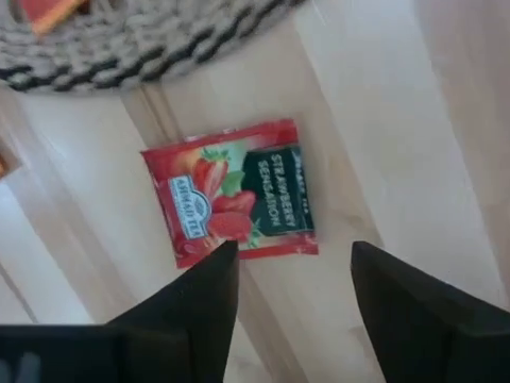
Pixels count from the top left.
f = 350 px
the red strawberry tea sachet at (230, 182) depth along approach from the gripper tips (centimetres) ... 6.1
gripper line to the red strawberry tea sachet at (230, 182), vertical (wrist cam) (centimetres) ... up 0.2
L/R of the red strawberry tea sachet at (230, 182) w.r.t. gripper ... left
